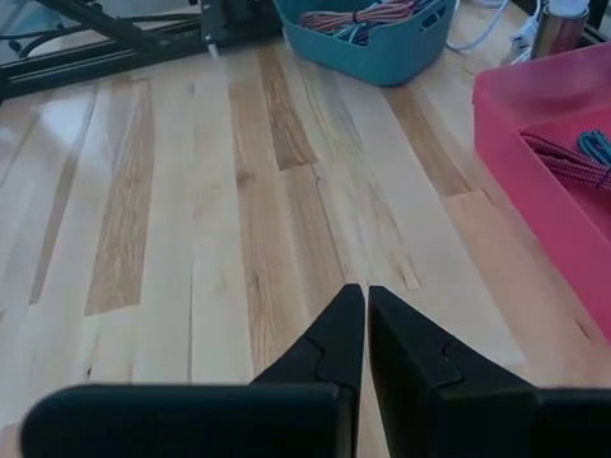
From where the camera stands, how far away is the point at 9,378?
31.8cm

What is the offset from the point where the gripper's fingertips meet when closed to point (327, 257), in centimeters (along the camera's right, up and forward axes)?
(0.2, -0.4, 22.9)

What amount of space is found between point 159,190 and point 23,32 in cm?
51.9

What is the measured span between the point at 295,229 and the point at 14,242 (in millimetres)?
278

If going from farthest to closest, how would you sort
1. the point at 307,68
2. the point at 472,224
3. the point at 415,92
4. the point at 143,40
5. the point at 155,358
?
the point at 143,40 > the point at 307,68 > the point at 415,92 > the point at 472,224 > the point at 155,358

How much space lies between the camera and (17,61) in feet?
2.064

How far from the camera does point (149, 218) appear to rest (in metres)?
0.403

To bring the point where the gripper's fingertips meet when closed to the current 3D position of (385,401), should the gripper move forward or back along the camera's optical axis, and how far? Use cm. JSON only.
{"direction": "back", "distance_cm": 2.4}

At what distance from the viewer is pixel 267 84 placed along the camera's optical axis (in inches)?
20.42

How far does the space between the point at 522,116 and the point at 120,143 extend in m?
0.434

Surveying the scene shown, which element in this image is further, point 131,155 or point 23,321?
point 131,155

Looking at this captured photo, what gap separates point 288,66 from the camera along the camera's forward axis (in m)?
0.538

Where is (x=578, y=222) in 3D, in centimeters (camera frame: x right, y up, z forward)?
(16.9, 0.4, 24.7)

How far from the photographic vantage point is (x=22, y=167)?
492 mm

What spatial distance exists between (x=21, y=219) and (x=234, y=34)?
352 mm

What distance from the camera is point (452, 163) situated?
1.248 feet

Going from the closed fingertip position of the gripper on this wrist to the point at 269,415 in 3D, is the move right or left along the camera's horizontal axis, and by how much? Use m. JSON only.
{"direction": "left", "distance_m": 0.019}

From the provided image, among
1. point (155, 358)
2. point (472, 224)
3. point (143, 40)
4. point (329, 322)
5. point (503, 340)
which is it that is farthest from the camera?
point (143, 40)

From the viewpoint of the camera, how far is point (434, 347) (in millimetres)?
70

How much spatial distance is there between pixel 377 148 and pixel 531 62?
152 millimetres

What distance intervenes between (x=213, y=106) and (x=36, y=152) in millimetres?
217

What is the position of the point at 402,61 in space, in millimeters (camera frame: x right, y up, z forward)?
(106, 181, 444)

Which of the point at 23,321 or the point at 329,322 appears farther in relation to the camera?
the point at 23,321

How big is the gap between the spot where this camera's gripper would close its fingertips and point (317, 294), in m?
0.211

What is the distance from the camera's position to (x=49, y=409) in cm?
3.7

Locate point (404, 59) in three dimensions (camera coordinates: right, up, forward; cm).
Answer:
(10.7, 18.3, 44.2)

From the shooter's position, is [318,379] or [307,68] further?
[307,68]
